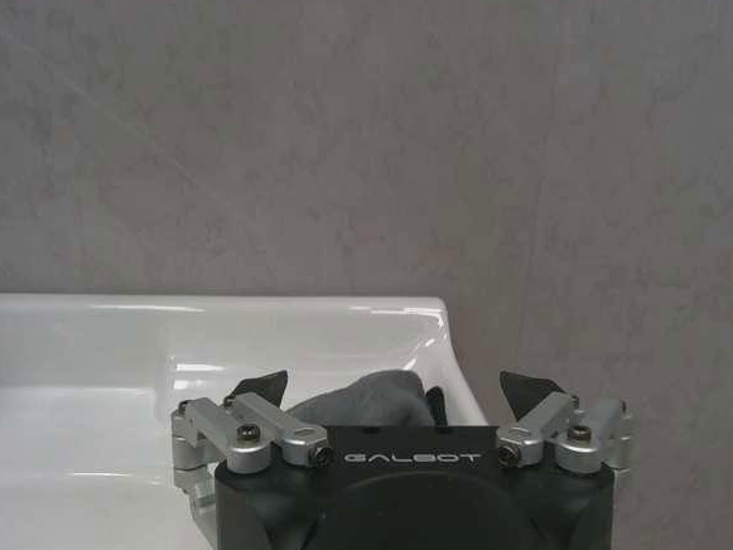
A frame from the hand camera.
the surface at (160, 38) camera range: 34.9cm.
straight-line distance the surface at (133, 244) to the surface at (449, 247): 25.7cm.
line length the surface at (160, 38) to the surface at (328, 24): 12.1cm.
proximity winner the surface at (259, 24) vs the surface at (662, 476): The surface at (259, 24).
